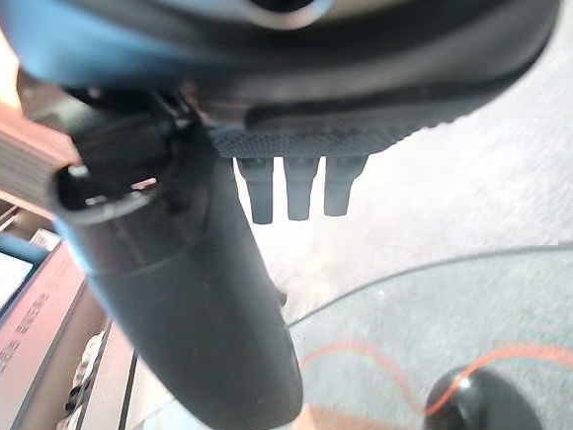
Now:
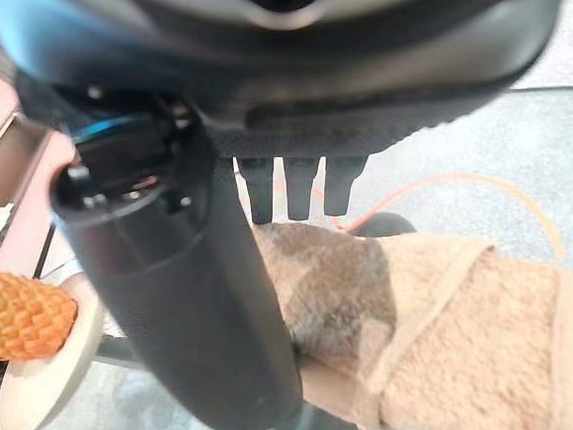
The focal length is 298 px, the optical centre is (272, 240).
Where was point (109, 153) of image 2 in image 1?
on the gripper
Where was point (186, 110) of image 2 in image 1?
on the gripper
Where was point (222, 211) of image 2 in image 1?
on the gripper
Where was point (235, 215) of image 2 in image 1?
on the gripper
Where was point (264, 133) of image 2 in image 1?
on the gripper
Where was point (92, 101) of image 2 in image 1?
on the gripper
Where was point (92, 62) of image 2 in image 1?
on the gripper
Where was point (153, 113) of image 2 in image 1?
on the gripper
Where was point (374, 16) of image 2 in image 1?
on the gripper
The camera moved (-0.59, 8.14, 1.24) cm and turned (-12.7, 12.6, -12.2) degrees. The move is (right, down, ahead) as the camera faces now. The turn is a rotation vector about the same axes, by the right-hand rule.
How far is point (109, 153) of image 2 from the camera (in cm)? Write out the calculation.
Same point in image 1: it moves with the camera, so can't triangulate
Depth: about 4.9 cm
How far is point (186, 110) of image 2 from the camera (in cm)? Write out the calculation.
Same point in image 1: it moves with the camera, so can't triangulate
Depth: about 5.2 cm
